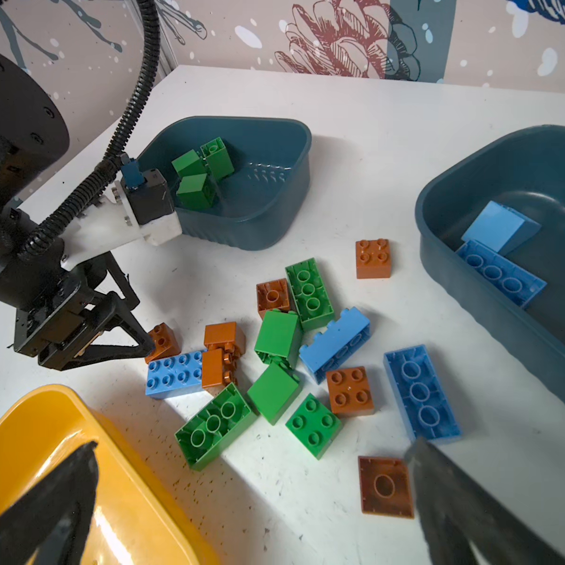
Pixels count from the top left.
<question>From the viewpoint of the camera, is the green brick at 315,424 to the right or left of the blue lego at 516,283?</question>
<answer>Left</answer>
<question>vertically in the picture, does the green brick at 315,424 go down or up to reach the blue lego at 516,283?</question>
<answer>Up</answer>
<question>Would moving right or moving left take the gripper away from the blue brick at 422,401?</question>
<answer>Left</answer>
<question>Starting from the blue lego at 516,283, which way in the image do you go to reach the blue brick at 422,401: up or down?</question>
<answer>Down</answer>
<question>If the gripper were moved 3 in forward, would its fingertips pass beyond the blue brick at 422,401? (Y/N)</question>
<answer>N</answer>
